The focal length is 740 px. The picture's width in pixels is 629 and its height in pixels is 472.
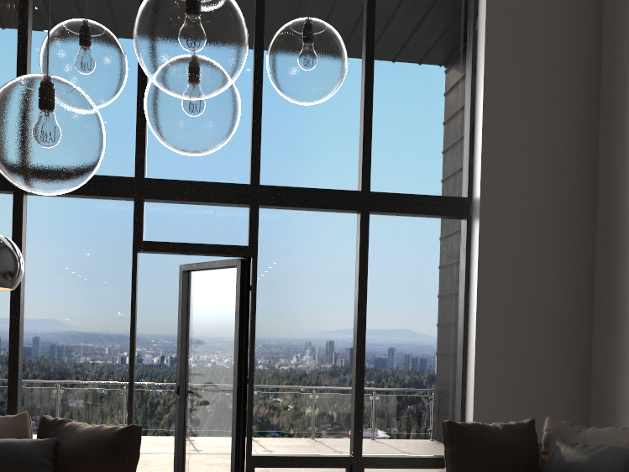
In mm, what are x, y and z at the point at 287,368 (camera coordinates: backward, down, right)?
(-5611, 1019, -208)

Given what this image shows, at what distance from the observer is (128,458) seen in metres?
3.49

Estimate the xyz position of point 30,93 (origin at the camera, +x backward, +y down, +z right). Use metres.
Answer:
(-1.45, -0.27, -0.54)

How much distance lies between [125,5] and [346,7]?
66.5 inches

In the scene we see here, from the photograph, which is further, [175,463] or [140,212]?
[175,463]

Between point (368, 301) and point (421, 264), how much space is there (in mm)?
524

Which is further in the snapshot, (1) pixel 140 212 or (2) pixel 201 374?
(2) pixel 201 374

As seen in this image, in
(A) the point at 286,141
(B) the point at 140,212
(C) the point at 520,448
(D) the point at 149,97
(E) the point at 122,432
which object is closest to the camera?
(D) the point at 149,97

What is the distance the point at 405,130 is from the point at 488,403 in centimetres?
224

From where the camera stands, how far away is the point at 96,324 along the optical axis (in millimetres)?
5430

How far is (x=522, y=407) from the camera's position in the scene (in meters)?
5.59

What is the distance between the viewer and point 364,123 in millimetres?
5879

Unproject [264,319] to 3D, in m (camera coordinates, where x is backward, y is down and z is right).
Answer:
(-5.64, 0.64, -0.38)

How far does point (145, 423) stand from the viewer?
975cm

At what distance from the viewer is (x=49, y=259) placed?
5448 millimetres

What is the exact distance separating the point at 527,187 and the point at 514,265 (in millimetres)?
613

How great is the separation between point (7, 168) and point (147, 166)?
4.26m

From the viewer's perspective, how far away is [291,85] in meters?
2.17

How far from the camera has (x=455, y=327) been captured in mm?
5875

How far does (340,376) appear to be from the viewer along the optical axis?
5.67 meters

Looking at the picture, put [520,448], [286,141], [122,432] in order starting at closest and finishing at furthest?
[122,432] → [520,448] → [286,141]

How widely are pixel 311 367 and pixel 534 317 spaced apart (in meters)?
1.77

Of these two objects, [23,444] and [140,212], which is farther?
[140,212]
